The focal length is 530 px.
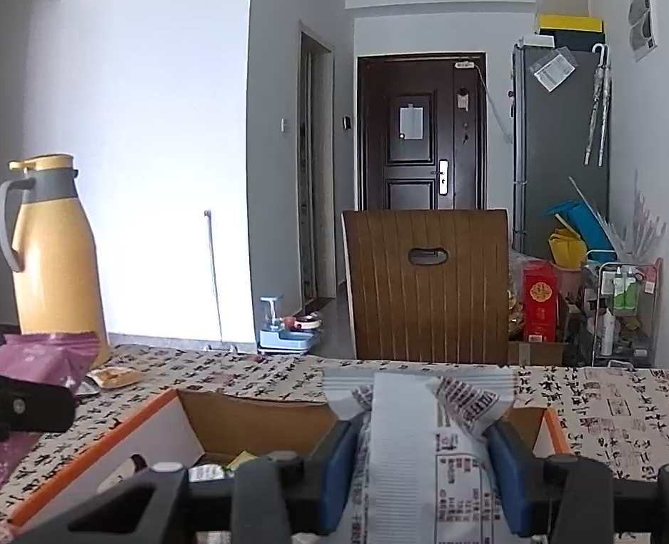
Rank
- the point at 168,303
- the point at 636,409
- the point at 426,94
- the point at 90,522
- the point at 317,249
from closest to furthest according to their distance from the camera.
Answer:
the point at 90,522, the point at 636,409, the point at 168,303, the point at 317,249, the point at 426,94

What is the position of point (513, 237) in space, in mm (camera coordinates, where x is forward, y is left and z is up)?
(3006, -1047, 210)

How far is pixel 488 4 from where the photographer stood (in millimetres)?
4119

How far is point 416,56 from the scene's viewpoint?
4.532m

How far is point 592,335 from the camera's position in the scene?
1917mm

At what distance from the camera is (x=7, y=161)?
3369 mm

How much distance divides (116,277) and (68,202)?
2.720m

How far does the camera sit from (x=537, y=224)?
9.500ft

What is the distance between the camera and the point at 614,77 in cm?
250.9

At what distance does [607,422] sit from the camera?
480 mm

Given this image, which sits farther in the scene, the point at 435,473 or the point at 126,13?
the point at 126,13

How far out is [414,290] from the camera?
4.017 feet

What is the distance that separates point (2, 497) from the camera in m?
0.386

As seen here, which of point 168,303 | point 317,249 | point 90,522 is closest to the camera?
point 90,522

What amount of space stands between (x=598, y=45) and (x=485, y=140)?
1.913 metres

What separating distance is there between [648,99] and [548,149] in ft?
3.064

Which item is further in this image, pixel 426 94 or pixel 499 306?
pixel 426 94

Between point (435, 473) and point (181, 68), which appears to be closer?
point (435, 473)

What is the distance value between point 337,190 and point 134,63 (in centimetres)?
199.6

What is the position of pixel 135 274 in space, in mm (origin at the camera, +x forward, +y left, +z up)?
(3167, 1252, -3)

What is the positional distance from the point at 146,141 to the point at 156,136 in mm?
78

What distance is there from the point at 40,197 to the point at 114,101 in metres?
2.718

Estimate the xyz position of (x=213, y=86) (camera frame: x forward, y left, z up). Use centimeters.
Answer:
(282.4, 70.3, 103.5)
